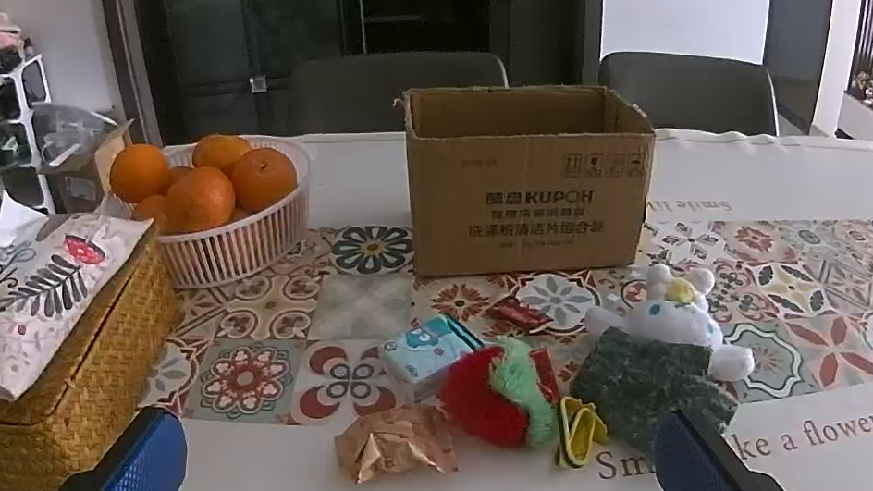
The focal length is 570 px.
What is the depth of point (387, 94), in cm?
90.1
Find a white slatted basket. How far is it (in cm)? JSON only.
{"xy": [233, 238], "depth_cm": 54.5}
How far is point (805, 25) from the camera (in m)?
2.747
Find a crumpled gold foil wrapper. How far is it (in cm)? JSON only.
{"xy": [395, 446], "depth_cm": 36.6}
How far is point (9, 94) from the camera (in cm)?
146.8
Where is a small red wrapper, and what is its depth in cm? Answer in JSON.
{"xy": [515, 313], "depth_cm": 49.7}
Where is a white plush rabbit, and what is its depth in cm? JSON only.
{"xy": [672, 321], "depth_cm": 41.8}
